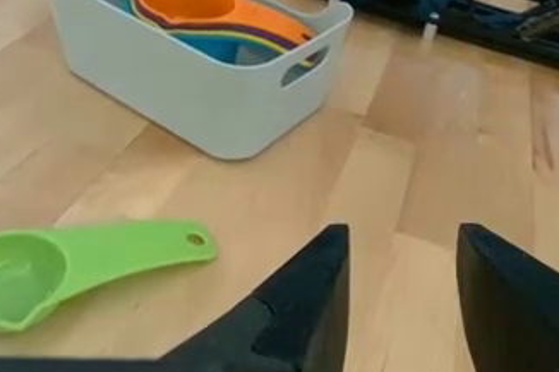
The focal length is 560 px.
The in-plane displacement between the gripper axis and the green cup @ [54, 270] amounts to 6.2 inches left and 3.7 inches down.
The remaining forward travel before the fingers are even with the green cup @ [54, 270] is 5.4 inches.
